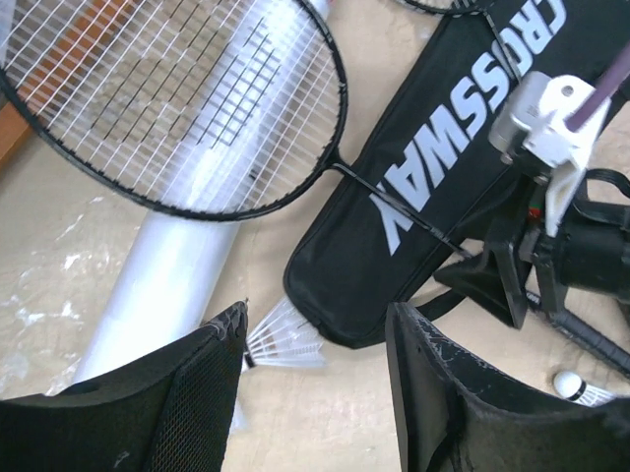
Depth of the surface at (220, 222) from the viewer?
31 cm
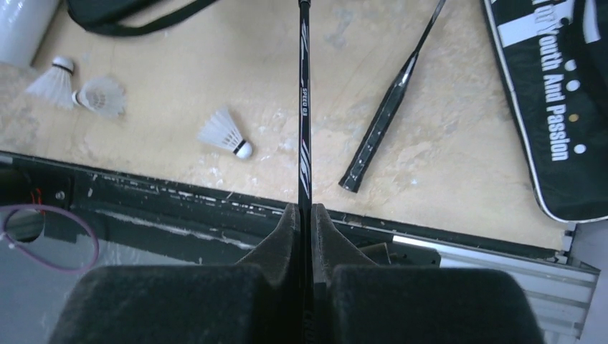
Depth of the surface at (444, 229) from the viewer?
44 cm
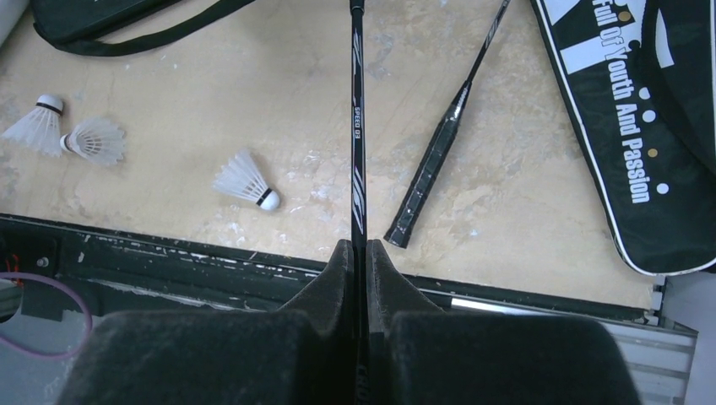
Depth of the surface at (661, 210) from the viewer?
38 cm
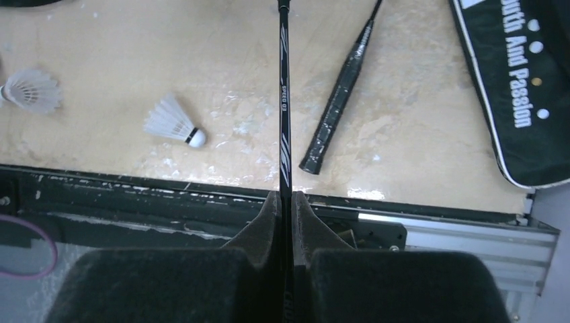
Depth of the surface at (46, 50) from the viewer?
43 cm
